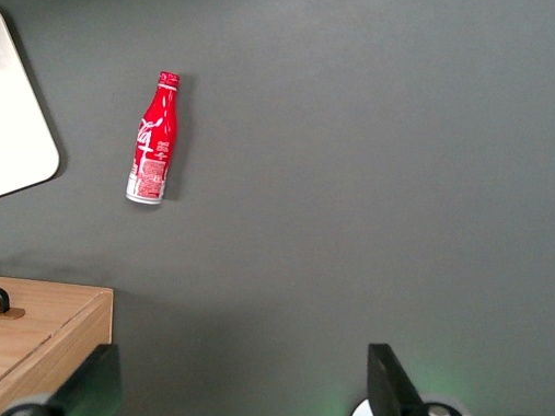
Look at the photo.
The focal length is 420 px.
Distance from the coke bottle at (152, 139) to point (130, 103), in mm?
86 mm
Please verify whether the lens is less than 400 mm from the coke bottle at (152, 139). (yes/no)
No
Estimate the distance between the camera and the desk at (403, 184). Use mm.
649 mm
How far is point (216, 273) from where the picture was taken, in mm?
662 mm
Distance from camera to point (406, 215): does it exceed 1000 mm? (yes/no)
No
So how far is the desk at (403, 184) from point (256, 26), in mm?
320 mm
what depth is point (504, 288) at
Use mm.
679 mm
